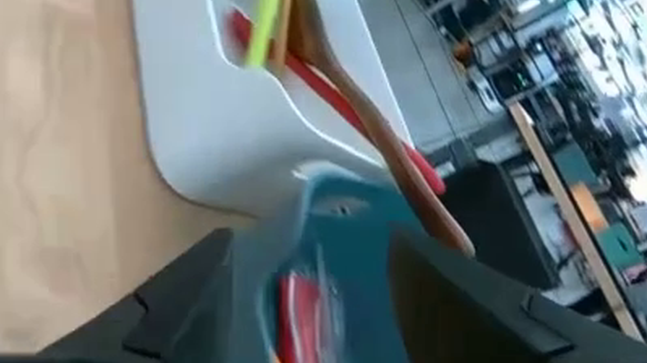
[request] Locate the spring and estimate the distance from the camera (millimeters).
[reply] I don't see the spring anywhere in the frame.
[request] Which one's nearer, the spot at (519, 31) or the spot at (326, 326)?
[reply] the spot at (326, 326)
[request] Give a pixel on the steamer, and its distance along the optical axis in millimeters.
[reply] No steamer in view, so I can't say.
